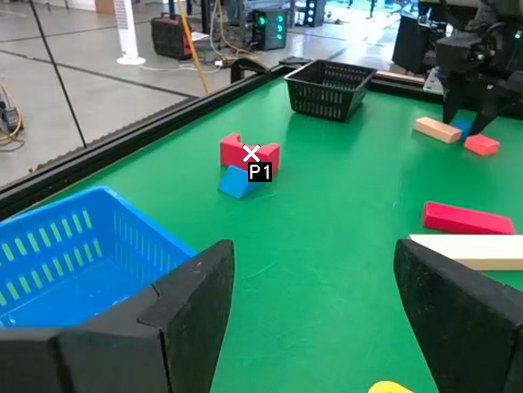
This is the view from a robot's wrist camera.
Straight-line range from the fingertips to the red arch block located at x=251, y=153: 28 cm.
